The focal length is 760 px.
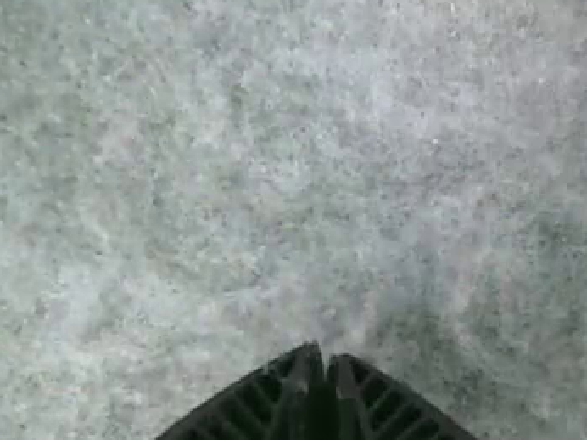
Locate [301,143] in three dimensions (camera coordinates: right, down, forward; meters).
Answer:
(0.001, -0.014, 0.141)

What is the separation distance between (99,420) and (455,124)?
0.272ft

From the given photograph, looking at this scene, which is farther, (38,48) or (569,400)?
(38,48)

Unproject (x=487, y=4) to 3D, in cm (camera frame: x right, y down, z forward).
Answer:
(3.6, -4.0, 14.0)

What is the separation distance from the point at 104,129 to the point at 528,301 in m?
0.08

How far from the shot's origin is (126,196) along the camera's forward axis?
0.14 meters

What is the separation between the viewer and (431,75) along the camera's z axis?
0.14 metres

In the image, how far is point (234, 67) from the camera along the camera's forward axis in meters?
0.14

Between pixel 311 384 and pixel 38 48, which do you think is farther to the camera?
pixel 38 48

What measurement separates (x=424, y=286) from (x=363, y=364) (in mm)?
21

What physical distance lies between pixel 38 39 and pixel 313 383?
82 mm

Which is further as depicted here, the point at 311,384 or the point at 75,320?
the point at 75,320

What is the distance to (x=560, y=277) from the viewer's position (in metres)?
0.13

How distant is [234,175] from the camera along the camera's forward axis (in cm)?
14.2

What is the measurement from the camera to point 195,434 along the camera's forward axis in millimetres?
104

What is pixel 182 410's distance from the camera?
0.451ft

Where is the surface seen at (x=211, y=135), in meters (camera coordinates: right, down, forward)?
(-0.015, -0.015, 0.143)

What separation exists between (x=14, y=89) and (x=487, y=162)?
88 mm

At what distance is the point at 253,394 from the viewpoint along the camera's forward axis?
4.53 inches

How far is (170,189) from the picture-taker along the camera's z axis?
0.469ft

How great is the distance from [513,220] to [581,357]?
1.07 inches
